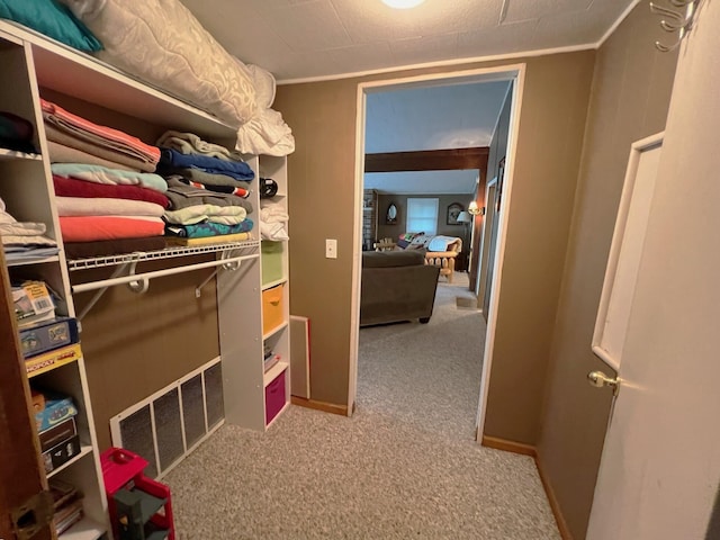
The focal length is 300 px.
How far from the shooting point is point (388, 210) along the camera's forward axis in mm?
9750

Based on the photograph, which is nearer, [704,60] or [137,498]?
[704,60]

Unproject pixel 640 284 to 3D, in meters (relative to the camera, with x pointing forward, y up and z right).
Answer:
(0.74, -0.03, 0.69)

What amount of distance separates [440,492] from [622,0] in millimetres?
2202

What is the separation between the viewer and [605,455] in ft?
2.77

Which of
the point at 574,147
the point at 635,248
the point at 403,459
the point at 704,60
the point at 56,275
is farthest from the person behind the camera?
the point at 403,459

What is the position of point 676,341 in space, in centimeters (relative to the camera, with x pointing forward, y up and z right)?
(55, -13, 58)

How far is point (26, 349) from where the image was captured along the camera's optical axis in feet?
2.32

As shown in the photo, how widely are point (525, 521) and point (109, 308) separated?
6.69 feet

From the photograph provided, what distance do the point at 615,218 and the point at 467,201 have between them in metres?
8.57

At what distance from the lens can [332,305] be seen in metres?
1.96

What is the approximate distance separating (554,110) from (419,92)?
1.70 meters

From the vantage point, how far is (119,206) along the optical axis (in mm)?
946

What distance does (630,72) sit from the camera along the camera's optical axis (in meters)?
1.08

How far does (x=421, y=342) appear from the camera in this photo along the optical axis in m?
3.29

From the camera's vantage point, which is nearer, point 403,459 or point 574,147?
point 574,147

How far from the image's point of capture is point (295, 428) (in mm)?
1927

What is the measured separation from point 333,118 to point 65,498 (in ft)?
6.33

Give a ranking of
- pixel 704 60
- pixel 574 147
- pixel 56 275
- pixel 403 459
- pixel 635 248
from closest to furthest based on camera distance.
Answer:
pixel 704 60, pixel 56 275, pixel 635 248, pixel 574 147, pixel 403 459

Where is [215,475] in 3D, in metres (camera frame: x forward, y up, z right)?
(1.55, -1.06, -0.75)

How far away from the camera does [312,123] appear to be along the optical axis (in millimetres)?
1773

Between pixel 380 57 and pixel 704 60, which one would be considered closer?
pixel 704 60

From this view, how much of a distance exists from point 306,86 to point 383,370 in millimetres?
2232
